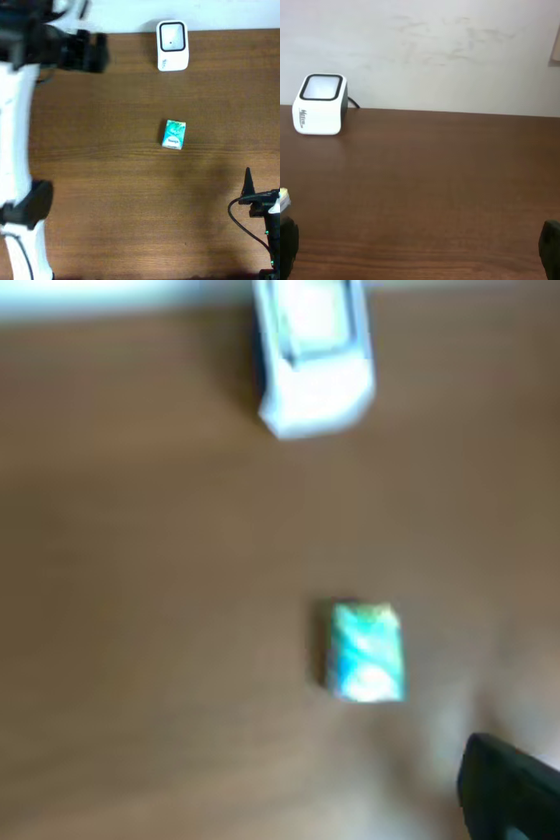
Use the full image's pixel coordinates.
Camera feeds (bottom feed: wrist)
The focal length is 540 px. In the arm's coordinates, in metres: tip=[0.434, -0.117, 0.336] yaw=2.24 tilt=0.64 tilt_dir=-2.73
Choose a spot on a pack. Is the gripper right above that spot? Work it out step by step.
Pack: pixel (365, 651)
Where the gripper would land: (116, 686)
Offset right in the image ≈ 0.204 m
Offset up in the image ≈ 0.031 m
Image right, in the arm's axes = (cos(yaw), sin(yaw)) = (cos(2.24), sin(2.24)) = (-0.620, 0.784)
Image up, in the arm's axes = (-sin(yaw), cos(yaw)) = (-0.784, -0.620)
Move = offset right × image right + offset up × image up = 0.204 × (-0.620, 0.784) + 0.031 × (-0.784, -0.620) = (-0.151, 0.141) m
Goal = tip + move = (0.434, -0.117) + (-0.151, 0.141) = (0.283, 0.024) m
Length of the move = √((-0.151)² + 0.141²) = 0.207 m
Lined up (within 0.02 m)? 0.207 ≥ 0.02, so no
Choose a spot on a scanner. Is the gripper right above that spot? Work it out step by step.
Scanner: pixel (313, 355)
Where the gripper would land: (116, 686)
Offset right in the image ≈ 0.148 m
Offset up in the image ≈ 0.272 m
Image right, in the arm's axes = (cos(yaw), sin(yaw)) = (cos(2.24), sin(2.24)) = (-0.620, 0.784)
Image up, in the arm's axes = (-sin(yaw), cos(yaw)) = (-0.784, -0.620)
Move = offset right × image right + offset up × image up = 0.148 × (-0.620, 0.784) + 0.272 × (-0.784, -0.620) = (-0.305, -0.053) m
Goal = tip + move = (0.434, -0.117) + (-0.305, -0.053) = (0.129, -0.170) m
Length of the move = √((-0.305)² + (-0.053)²) = 0.310 m
Lined up (within 0.02 m)? 0.310 ≥ 0.02, so no
